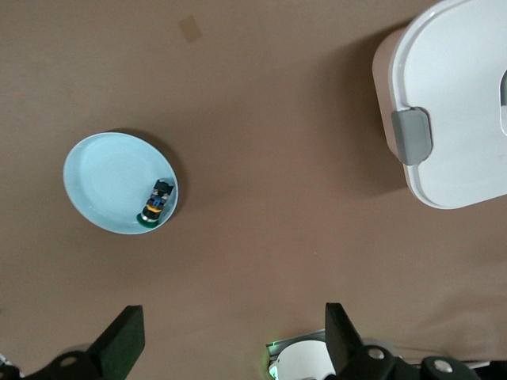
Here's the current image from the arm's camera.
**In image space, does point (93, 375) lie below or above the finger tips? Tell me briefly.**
Point (93, 375) appears below the finger tips in the picture.

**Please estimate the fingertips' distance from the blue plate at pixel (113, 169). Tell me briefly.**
0.427 metres from the fingertips.

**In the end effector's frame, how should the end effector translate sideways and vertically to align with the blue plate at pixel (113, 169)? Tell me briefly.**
It's 0.228 metres to the left and 0.071 metres up.

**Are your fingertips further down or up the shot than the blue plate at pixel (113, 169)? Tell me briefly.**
The fingertips are further down in the shot.

